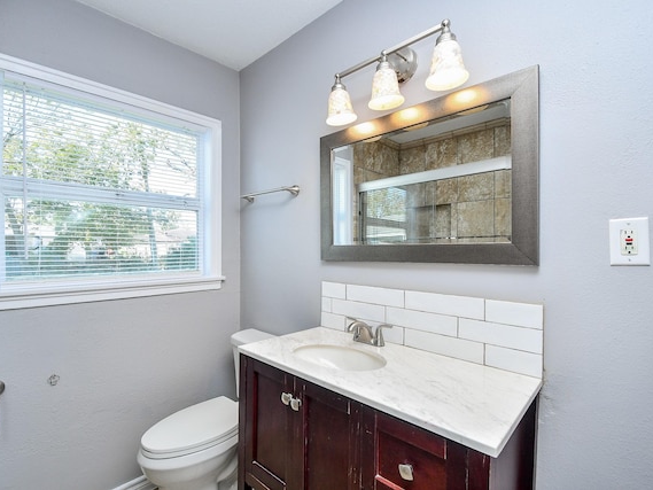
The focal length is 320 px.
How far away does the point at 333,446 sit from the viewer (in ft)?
2.96

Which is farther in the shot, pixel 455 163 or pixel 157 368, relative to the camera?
pixel 157 368

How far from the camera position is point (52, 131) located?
57.9 inches

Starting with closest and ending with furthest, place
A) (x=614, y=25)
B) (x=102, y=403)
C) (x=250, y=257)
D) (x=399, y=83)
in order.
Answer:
(x=614, y=25)
(x=399, y=83)
(x=102, y=403)
(x=250, y=257)

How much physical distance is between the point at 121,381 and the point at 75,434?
260 millimetres

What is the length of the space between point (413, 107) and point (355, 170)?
37 cm

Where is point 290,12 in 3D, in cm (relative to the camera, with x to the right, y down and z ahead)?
(-17, -115, 156)

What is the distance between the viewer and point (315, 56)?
161 cm

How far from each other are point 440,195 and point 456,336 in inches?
20.3

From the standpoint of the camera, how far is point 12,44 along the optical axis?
135 cm

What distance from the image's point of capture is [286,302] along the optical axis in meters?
1.78

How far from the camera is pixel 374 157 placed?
1.39m

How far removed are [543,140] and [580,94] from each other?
0.46 feet

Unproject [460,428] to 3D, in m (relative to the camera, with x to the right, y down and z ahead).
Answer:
(0.29, 0.39, 0.67)

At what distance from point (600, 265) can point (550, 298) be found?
0.51ft

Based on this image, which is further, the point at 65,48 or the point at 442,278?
the point at 65,48

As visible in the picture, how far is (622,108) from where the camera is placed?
0.81 metres

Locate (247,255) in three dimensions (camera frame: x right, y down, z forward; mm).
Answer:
(-508, 67, 2051)

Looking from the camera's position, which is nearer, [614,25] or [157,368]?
[614,25]

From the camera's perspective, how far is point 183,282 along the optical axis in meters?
1.83

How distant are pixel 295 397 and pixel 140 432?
1.20 metres

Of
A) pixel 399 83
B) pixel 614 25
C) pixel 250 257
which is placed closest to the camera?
pixel 614 25

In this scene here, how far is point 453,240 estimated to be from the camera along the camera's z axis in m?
1.12
